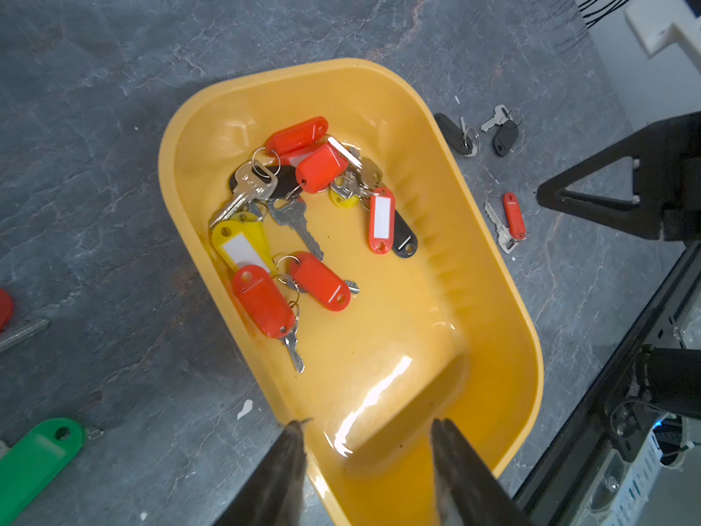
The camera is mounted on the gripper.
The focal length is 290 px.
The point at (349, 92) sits 19.5 cm from the camera.
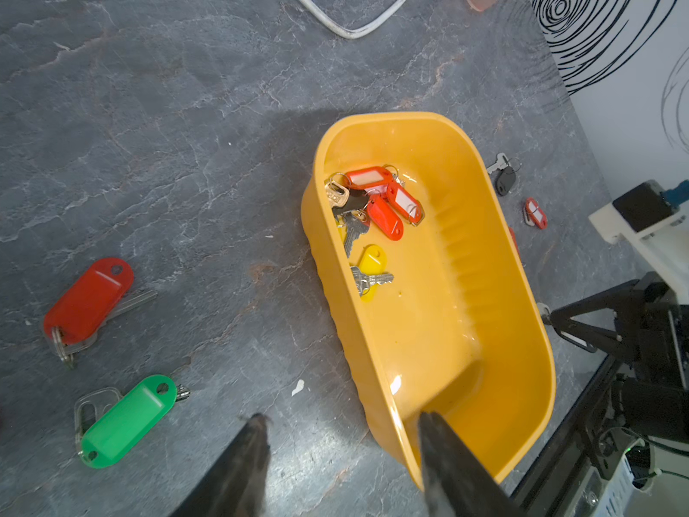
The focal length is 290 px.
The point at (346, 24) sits 30.3 cm from the camera.
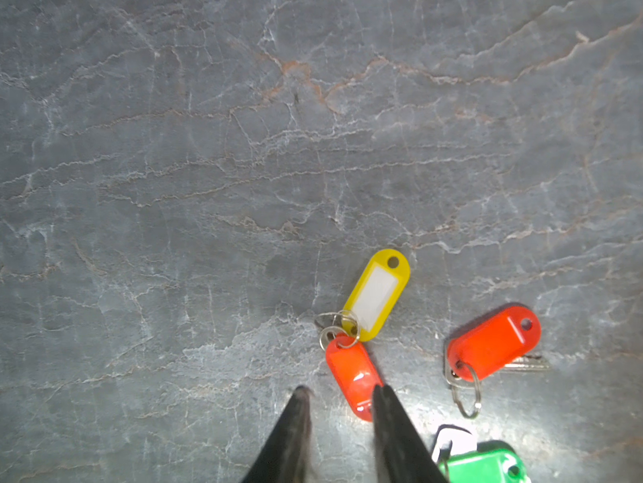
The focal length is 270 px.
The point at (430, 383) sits 14.0 cm from the camera.
